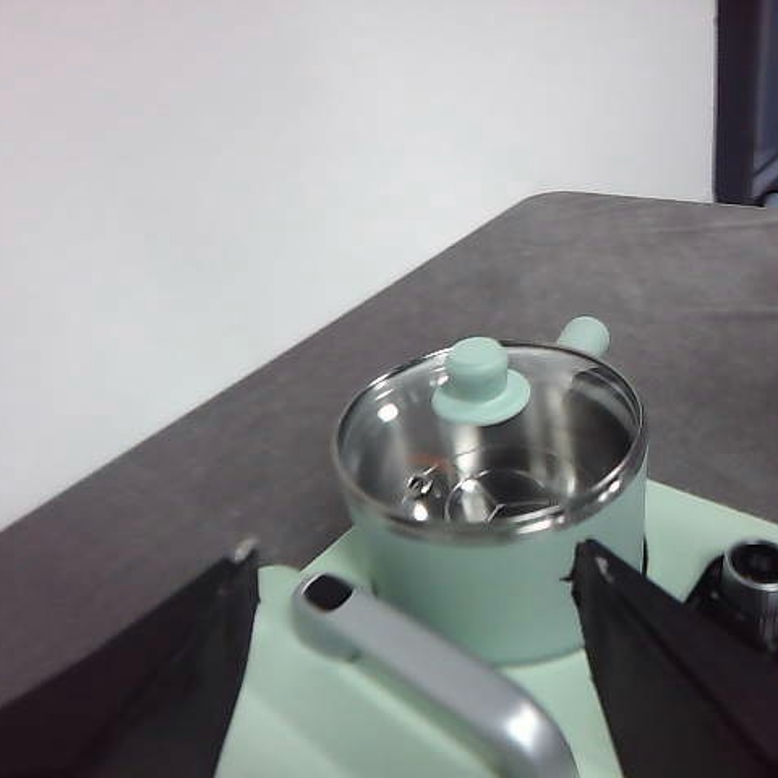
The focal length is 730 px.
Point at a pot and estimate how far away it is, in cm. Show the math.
Location: (470, 425)
Opposite edges: (460, 342), (553, 654)
Size in pixels = √((553 − 460)² + (654 − 342)²) = 326 px
Actual size ≈ 15.6 cm
Distance = focal length × actual size ÷ size in pixels = 730 × 15.6 ÷ 326 = 34.9 cm
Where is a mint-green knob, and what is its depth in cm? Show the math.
Location: (485, 393)
Opposite edges: (447, 371), (528, 399)
Size in pixels = √((528 − 447)² + (399 − 371)²) = 86 px
Actual size ≈ 4.3 cm
Distance = focal length × actual size ÷ size in pixels = 730 × 4.3 ÷ 86 = 36.5 cm
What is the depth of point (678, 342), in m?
0.675
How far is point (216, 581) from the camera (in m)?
0.105
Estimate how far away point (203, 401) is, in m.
0.741
